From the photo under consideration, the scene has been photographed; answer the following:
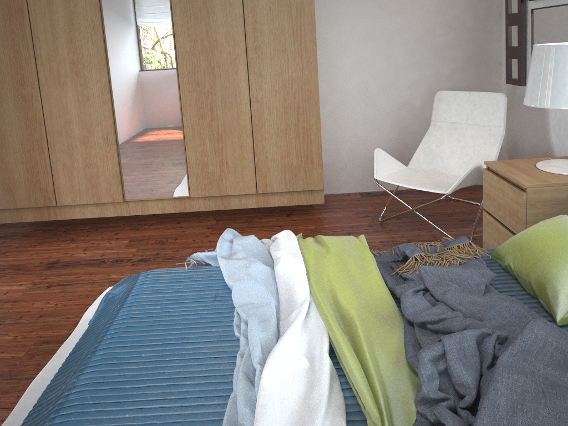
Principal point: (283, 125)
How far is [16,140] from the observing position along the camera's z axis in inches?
122

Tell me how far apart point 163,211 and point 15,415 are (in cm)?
165

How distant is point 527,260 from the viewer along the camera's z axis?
162cm

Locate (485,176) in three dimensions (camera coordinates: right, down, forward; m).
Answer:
(1.04, 0.26, 2.50)

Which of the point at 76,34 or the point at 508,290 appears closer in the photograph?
the point at 508,290

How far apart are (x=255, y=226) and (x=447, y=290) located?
1.95 meters

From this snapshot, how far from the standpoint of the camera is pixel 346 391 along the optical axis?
1.23 metres

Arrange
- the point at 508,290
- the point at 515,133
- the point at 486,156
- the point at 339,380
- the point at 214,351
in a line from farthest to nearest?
1. the point at 515,133
2. the point at 486,156
3. the point at 508,290
4. the point at 214,351
5. the point at 339,380

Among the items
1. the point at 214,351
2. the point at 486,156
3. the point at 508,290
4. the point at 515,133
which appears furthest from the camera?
the point at 515,133

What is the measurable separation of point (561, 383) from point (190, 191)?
2.46 metres

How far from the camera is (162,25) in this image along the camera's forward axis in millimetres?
3007

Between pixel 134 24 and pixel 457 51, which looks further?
pixel 457 51

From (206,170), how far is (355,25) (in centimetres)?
153

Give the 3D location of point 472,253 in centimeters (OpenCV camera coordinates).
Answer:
(69, 47, 178)

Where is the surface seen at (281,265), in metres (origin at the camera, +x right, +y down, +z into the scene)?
(-0.01, 0.51, 1.77)

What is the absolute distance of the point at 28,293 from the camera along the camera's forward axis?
248 cm

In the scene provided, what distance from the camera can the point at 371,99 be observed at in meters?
3.67

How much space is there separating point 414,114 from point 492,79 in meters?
0.64

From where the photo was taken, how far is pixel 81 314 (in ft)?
7.39

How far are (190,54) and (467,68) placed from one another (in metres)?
2.06

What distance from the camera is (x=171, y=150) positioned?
3.14 metres

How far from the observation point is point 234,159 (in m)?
3.13

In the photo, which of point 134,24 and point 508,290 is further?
point 134,24
